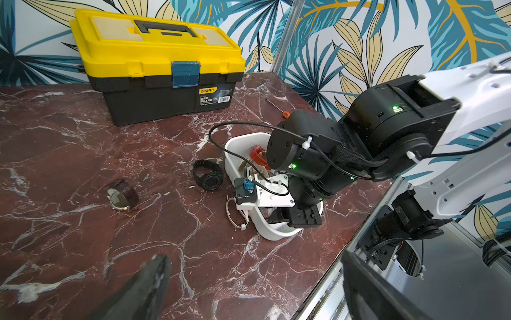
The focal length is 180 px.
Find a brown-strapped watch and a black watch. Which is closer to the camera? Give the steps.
Brown-strapped watch: pixel (122, 194), depth ~ 28.8 cm
Black watch: pixel (208, 177), depth ~ 37.9 cm
Comparison: 28.8 < 37.9
Closer: brown-strapped watch
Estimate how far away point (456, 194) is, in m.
0.32
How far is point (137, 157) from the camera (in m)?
0.40
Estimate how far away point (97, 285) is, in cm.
25.9
